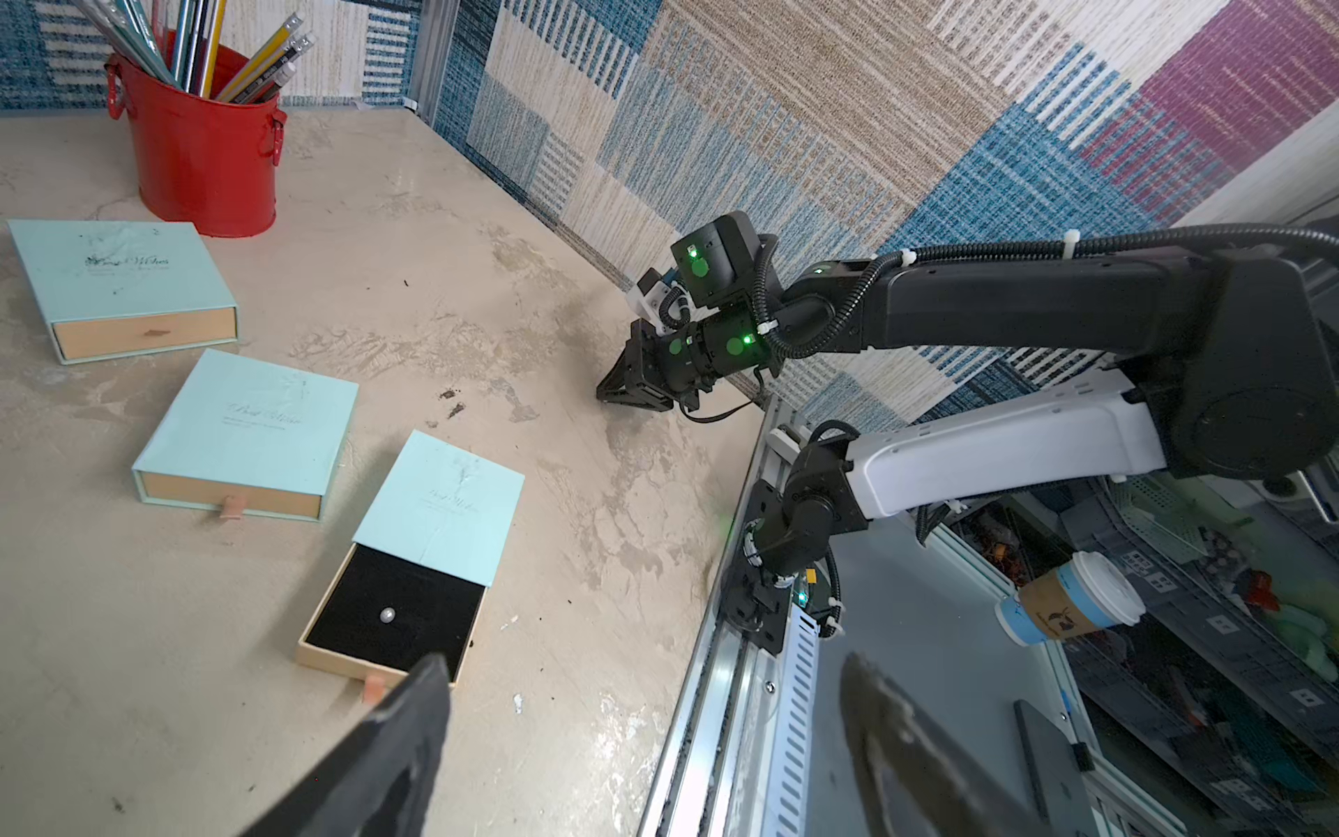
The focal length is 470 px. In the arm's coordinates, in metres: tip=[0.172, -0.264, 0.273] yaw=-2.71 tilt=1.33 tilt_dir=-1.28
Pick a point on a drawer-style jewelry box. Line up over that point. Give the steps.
Drawer-style jewelry box: pixel (442, 504)
Where the gripper would land: below the picture
Gap right in the picture ~ -0.046 m
Gap up in the picture ~ 0.161 m
Picture right, in the arm's axes = (cos(yaw), sin(yaw)) = (cos(-2.71), sin(-2.71)) = (-0.908, -0.418)
Picture up, in the arm's axes = (-sin(yaw), cos(yaw)) = (0.418, -0.908)
Move = gap right * picture right + gap up * picture up = -0.046 * (-0.908, -0.418) + 0.161 * (0.418, -0.908) = (0.109, -0.127) m
New position = tip + move = (0.172, -0.264) + (0.109, -0.127) = (0.281, -0.391) m
Distance to move = sqrt(0.109**2 + (-0.127)**2) = 0.167 m
Lined up to begin with (within 0.02 m)? 0.167 >= 0.02, so no
